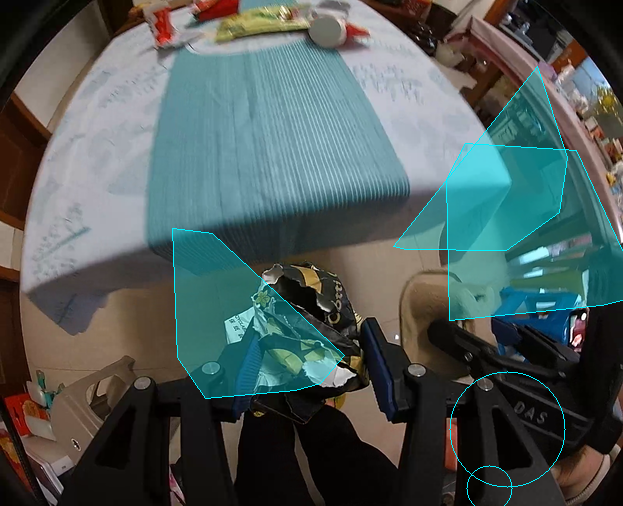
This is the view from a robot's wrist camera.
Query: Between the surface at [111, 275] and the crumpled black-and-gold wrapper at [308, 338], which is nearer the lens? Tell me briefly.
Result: Pretty sure it's the crumpled black-and-gold wrapper at [308, 338].
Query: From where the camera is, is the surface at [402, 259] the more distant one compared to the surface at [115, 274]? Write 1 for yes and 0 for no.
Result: 1
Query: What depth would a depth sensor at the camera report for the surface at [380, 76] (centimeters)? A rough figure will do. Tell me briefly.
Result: 23 centimeters.
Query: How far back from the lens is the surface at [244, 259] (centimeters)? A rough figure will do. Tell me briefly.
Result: It's roughly 24 centimeters from the lens.
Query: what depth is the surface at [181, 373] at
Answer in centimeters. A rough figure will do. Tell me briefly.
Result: Roughly 72 centimeters.
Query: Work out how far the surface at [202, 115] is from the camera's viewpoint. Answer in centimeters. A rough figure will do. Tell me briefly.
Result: I'd estimate 19 centimeters.
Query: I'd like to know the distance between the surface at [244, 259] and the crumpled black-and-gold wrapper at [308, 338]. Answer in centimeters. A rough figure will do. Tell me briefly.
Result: 16 centimeters
